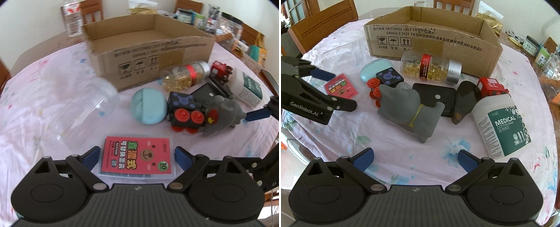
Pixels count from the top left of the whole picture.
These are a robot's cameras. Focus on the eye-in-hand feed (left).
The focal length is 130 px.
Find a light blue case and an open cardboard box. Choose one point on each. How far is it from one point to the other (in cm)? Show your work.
Light blue case: at (148, 106), depth ≈ 16.7 cm
Open cardboard box: at (148, 49), depth ≈ 16.8 cm
Offset across the image ≈ 8.4 cm
Depth offset = 16.8 − 16.7 = 0.1 cm
Straight-line distance = √(offset across the image² + depth offset²) = √(8.4² + 0.1²) = 8.4 cm
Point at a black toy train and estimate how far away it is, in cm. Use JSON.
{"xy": [185, 113], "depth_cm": 15.2}
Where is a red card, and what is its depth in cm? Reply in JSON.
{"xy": [137, 156], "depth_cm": 13.6}
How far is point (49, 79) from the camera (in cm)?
23.2
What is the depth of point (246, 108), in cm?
19.5
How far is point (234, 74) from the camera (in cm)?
19.4
